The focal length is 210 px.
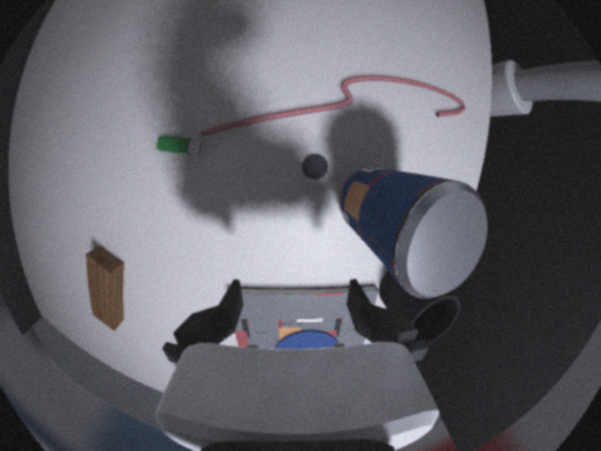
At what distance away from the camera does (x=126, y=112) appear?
0.507ft

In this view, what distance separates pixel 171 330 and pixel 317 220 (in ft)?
0.855

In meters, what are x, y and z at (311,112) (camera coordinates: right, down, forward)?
(0.010, -0.101, 0.170)

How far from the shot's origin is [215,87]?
0.160 meters

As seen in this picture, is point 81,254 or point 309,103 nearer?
point 309,103

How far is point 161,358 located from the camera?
0.264 m

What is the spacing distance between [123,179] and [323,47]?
0.833 feet

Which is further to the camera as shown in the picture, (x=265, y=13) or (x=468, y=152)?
(x=468, y=152)

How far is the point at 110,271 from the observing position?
17.8cm

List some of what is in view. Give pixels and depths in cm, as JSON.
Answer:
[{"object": "plug", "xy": [179, 145], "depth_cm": 16.6}, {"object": "mug", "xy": [413, 305], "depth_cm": 16.7}, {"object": "can", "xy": [417, 226], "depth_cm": 8.2}, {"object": "coin", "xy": [315, 166], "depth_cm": 18.8}, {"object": "block", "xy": [106, 285], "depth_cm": 18.0}]

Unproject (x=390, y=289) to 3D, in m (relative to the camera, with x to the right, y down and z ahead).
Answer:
(0.098, 0.070, 0.209)

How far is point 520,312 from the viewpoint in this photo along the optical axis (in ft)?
0.896

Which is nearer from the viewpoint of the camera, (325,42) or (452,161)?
(325,42)

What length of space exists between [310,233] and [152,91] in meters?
0.231

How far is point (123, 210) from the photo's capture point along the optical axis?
188 mm

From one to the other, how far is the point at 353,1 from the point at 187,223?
0.309m

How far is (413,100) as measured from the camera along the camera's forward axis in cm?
17.3

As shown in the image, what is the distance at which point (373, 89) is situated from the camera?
0.557 feet
